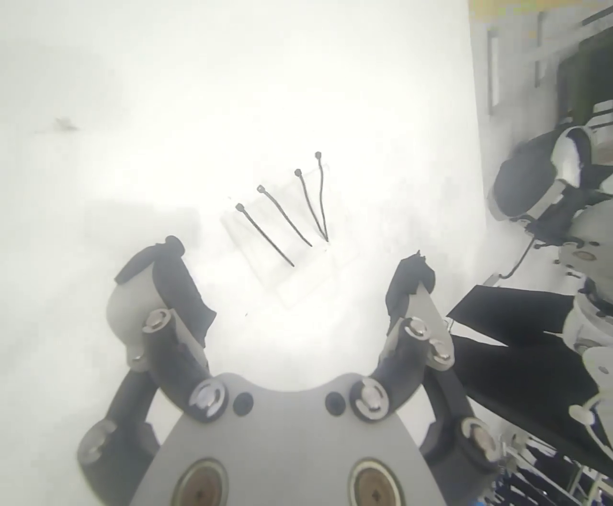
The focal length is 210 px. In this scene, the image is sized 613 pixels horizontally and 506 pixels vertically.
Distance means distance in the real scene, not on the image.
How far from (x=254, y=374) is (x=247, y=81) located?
0.28 m

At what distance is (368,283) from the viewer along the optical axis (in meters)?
0.28

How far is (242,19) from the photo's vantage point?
6.81 inches

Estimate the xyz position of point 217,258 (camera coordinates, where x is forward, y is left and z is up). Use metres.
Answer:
(0.191, 0.069, -0.006)

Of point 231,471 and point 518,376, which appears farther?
point 518,376

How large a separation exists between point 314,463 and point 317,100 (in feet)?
0.85

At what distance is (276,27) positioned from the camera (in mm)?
186

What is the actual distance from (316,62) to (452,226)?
0.31 meters

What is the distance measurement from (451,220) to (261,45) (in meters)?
0.35

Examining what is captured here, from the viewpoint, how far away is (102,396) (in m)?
0.17

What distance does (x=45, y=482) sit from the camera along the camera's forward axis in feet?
0.52

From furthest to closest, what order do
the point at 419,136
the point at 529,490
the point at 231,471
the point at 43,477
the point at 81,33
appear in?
the point at 529,490
the point at 419,136
the point at 43,477
the point at 81,33
the point at 231,471

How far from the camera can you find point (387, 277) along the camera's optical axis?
297mm

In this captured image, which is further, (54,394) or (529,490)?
(529,490)

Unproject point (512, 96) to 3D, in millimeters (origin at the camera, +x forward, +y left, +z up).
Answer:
(1554, -1583, 1131)

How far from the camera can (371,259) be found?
279mm

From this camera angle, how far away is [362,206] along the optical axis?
0.26 metres
